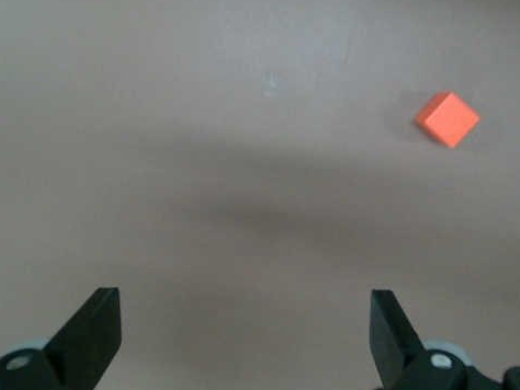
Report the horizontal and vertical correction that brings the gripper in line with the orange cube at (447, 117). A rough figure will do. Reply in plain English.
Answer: The move is 22 centimetres right and 6 centimetres up.
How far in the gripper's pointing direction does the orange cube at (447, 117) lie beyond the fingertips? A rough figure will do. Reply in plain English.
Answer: 36 centimetres along the approach axis.
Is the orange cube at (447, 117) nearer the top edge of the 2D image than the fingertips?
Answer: Yes.
